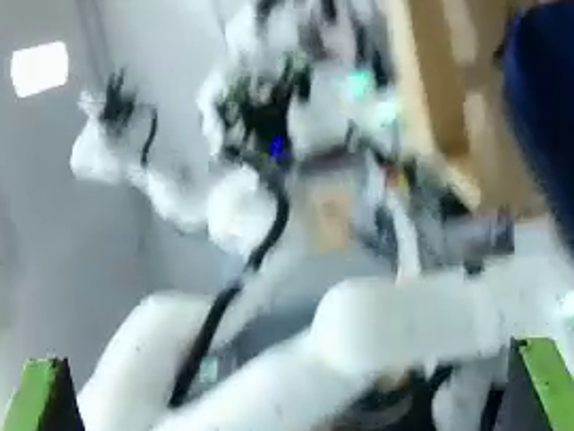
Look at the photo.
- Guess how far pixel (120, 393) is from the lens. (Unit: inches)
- 40.3 inches
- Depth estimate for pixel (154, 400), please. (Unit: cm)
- 103.1 centimetres
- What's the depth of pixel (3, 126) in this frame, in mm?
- 3895 millimetres
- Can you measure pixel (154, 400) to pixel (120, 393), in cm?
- 4.7 centimetres
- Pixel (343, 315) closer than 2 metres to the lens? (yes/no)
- yes
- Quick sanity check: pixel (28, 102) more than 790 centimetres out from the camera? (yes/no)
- no
